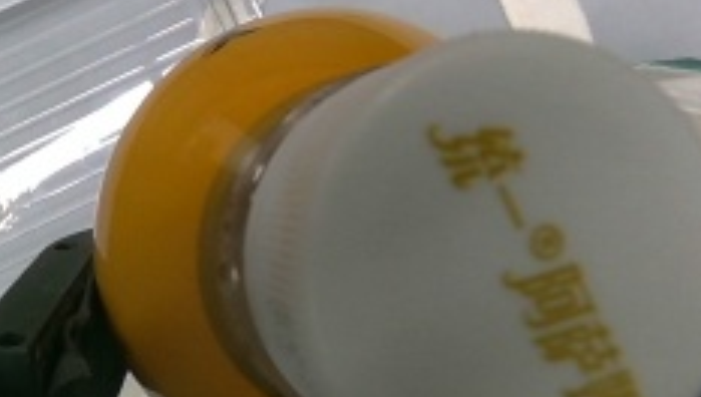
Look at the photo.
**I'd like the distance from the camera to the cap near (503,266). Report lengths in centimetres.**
5.1

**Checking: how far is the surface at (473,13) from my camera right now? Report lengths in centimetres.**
31.6

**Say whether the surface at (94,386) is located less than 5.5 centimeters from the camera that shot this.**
no

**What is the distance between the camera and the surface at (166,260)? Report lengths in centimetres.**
7.6

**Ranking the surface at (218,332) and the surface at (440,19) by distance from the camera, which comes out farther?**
surface at (440,19)

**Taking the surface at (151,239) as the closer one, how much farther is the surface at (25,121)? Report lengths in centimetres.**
18.7

